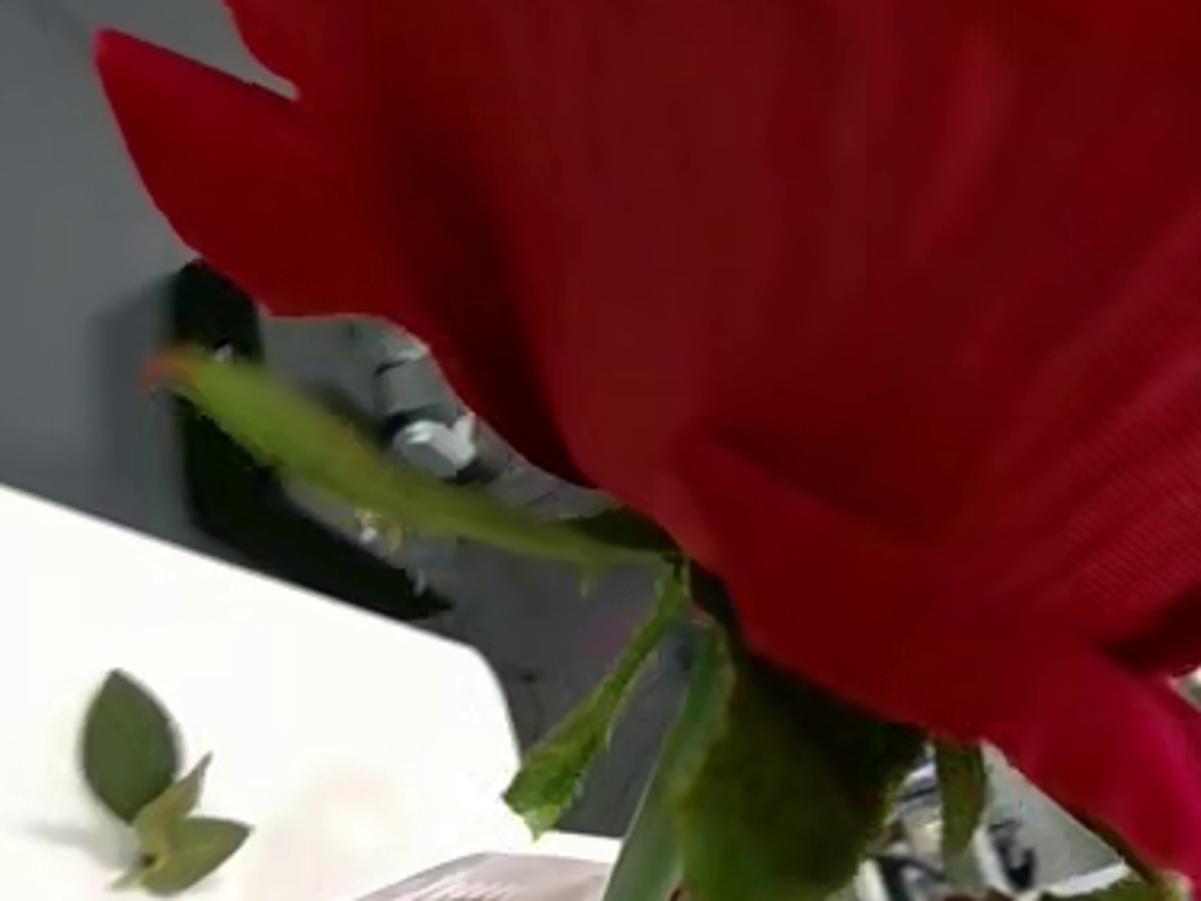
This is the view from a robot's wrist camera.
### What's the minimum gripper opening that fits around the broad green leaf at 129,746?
5 cm wide.

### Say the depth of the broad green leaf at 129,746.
Looks like 57 cm.

